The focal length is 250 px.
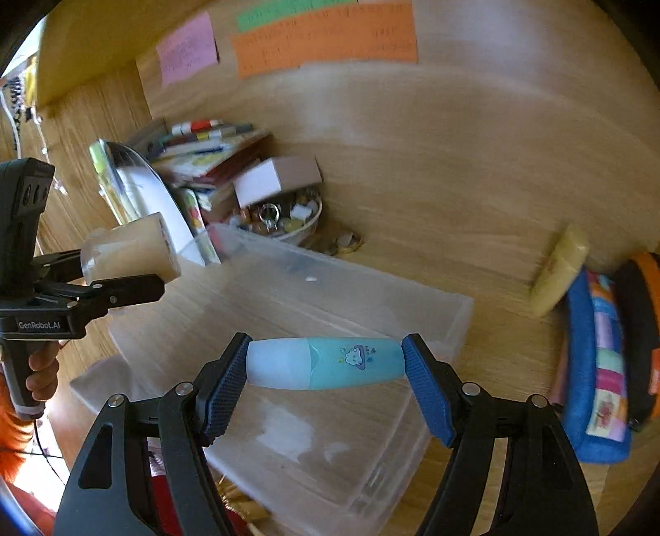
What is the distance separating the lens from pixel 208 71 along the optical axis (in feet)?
0.764

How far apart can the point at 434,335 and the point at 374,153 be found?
18.3 cm

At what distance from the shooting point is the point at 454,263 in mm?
271

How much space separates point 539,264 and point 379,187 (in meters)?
0.204

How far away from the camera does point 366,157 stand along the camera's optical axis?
243 millimetres

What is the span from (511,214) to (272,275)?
0.883 ft

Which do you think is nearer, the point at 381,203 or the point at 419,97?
the point at 419,97

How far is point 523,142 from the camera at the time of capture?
0.485 ft

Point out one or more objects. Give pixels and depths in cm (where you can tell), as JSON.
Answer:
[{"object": "clear rectangular plastic bin", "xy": [433, 313]}, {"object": "light wooden desk", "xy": [474, 198], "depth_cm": 21.2}, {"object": "blue patchwork pouch", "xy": [594, 371]}]

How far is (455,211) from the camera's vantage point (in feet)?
0.767

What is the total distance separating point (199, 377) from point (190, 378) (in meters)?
0.172

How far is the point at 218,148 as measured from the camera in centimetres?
23.8

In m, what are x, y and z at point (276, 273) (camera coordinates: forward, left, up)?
(0.292, 0.057, 0.001)

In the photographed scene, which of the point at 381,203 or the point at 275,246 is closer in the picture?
the point at 275,246

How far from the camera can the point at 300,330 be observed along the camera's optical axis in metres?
0.236

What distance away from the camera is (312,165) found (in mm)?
270

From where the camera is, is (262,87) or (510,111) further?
(262,87)

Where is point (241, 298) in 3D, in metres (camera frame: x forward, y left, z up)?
(0.273, 0.093, -0.027)
